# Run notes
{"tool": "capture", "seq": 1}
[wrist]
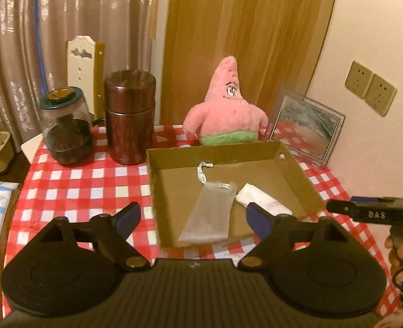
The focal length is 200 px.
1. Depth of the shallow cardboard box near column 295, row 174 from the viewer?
44.0 cm
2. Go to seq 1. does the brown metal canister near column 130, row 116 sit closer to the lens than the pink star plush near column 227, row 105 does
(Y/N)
Y
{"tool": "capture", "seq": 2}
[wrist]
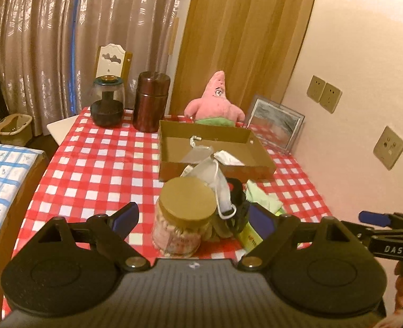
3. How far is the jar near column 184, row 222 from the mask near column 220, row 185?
8.2 cm
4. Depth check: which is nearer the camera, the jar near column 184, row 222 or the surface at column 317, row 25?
the jar near column 184, row 222
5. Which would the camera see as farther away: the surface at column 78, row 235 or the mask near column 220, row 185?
the mask near column 220, row 185
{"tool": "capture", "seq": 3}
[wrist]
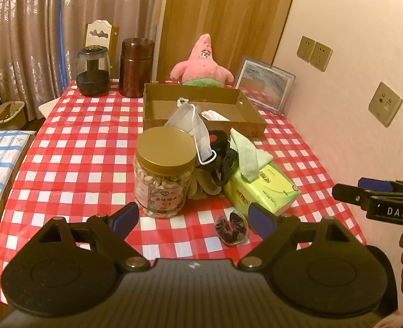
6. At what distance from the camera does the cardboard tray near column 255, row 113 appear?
58.3 cm
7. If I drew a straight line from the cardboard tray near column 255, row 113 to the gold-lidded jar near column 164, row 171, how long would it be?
41.7 cm
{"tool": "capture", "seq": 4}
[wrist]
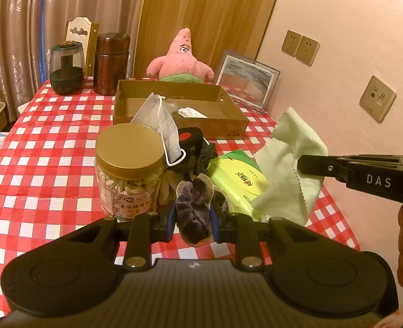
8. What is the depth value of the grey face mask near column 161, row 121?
25.0 cm
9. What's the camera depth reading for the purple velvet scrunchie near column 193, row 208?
13.0 cm
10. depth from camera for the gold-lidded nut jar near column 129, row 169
21.4 cm
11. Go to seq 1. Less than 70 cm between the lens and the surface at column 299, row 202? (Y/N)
Y
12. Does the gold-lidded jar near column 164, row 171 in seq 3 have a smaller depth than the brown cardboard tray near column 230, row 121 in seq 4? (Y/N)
Y
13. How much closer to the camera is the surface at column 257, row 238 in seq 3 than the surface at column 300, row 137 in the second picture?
38.4 cm
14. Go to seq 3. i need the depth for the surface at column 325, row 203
44.2 cm
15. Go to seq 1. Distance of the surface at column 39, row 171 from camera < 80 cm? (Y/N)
Y
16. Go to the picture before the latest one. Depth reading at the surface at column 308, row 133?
62.8 cm
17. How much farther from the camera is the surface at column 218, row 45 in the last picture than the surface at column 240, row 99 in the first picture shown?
23.1 cm
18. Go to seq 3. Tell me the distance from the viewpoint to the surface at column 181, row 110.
30.2 cm
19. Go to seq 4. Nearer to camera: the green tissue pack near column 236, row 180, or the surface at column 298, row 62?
the green tissue pack near column 236, row 180
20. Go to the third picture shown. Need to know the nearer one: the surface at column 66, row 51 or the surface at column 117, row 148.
the surface at column 117, row 148
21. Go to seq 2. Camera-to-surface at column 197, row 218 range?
28.2 cm
